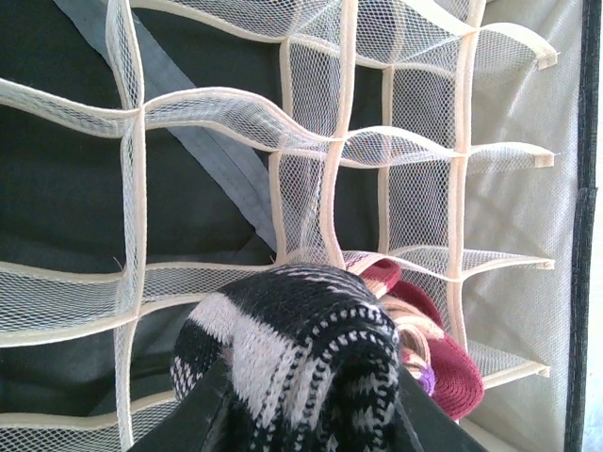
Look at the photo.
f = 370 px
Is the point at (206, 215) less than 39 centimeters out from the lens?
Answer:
Yes
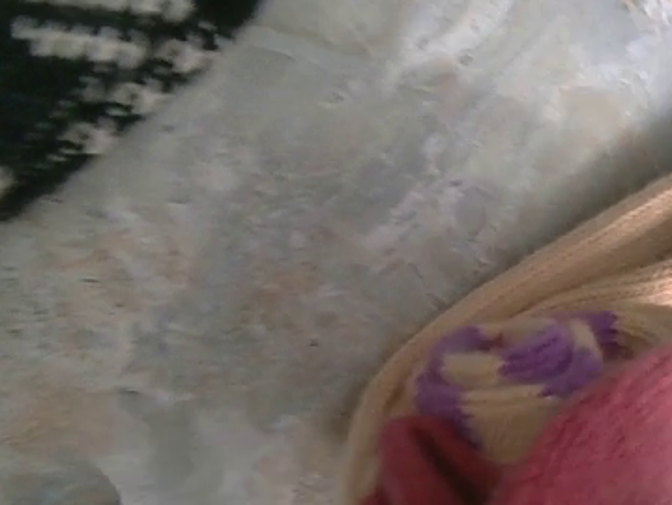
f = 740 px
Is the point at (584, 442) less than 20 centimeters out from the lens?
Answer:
Yes
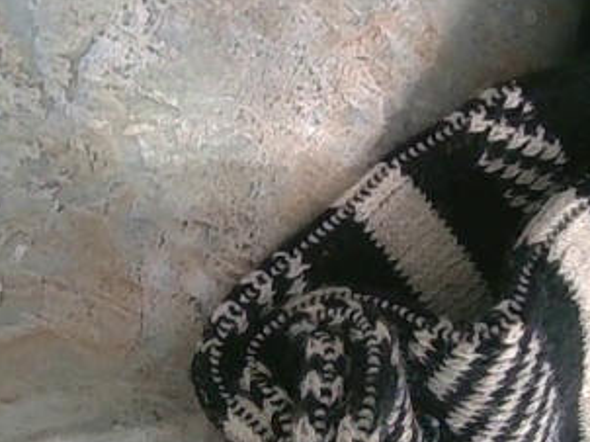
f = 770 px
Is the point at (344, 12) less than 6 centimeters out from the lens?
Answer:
No
